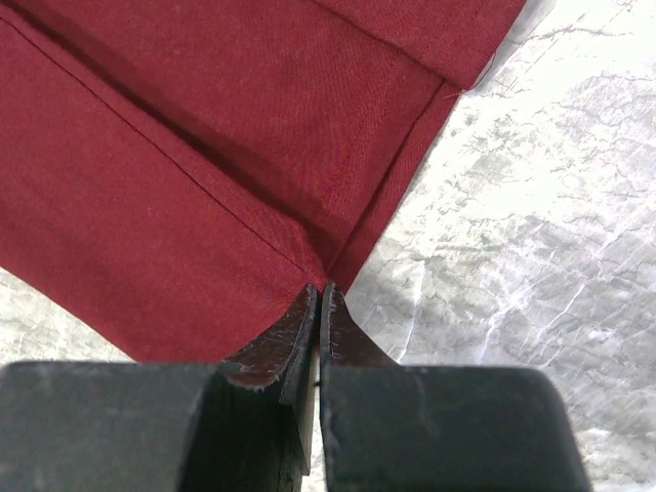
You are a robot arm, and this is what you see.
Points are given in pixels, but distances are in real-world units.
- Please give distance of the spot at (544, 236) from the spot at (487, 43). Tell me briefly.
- Somewhere around 7.6 cm.
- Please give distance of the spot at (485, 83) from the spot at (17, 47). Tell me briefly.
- Somewhere around 21.0 cm.
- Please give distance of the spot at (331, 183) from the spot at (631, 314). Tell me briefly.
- Somewhere around 13.2 cm.
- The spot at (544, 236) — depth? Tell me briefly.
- The depth is 16.0 cm.
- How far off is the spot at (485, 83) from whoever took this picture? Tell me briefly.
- It's roughly 15.3 cm from the lens.
